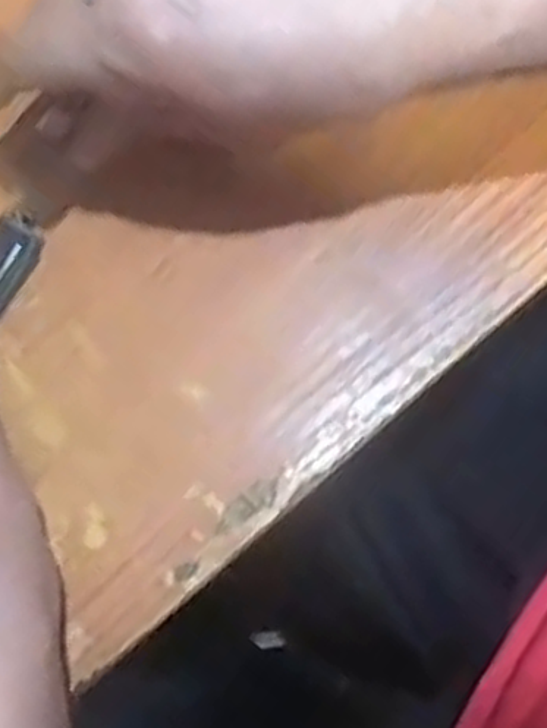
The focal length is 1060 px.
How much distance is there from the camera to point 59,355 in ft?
1.18

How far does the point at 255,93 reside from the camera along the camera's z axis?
28.3 centimetres

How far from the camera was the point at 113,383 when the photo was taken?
35.6 cm

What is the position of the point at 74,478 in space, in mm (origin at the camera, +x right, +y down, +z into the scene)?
(-65, 37, 349)

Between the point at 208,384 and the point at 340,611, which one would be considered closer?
the point at 208,384

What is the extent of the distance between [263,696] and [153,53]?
307 millimetres

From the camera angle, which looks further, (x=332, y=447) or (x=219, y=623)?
(x=219, y=623)

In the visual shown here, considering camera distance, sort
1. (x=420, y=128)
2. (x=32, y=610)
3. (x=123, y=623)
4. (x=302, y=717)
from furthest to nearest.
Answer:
(x=302, y=717), (x=420, y=128), (x=123, y=623), (x=32, y=610)

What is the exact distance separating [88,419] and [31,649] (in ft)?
0.27

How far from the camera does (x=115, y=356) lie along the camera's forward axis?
0.36 meters

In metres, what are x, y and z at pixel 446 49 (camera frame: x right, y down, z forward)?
(0.047, -0.086, 0.285)

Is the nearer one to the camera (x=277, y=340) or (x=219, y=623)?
(x=277, y=340)

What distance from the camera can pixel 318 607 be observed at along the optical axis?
49.8 centimetres

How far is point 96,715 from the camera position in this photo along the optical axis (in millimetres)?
451

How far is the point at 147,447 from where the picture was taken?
351mm

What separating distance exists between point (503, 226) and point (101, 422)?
5.93 inches

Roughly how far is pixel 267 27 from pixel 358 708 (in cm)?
32.1

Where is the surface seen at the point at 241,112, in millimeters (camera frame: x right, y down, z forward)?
(-9, -69, 287)

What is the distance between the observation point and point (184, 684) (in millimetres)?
470

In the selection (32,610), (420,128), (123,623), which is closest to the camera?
(32,610)

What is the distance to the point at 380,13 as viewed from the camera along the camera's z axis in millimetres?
279

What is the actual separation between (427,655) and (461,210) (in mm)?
224

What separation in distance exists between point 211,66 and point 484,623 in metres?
0.31
